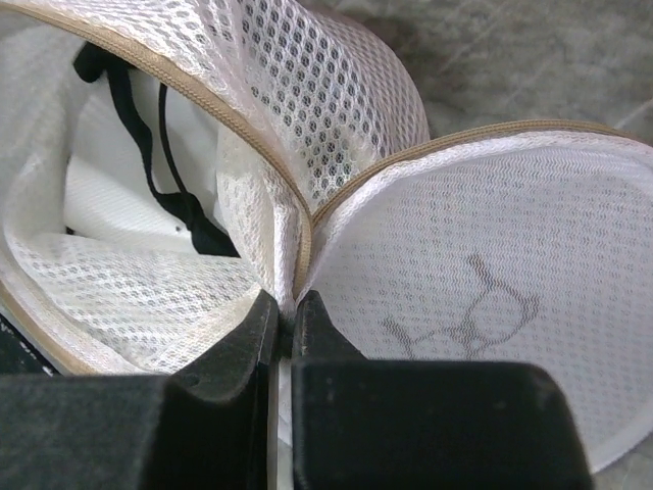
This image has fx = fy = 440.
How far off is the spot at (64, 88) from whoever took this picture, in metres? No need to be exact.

About 0.19 m.

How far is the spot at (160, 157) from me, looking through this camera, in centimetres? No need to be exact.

About 20 cm.

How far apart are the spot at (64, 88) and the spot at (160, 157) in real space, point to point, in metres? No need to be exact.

About 0.05 m.

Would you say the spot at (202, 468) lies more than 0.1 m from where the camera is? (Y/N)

N.

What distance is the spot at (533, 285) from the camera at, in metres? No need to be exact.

About 0.15 m.

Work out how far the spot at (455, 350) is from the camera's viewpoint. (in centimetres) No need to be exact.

About 16 cm.

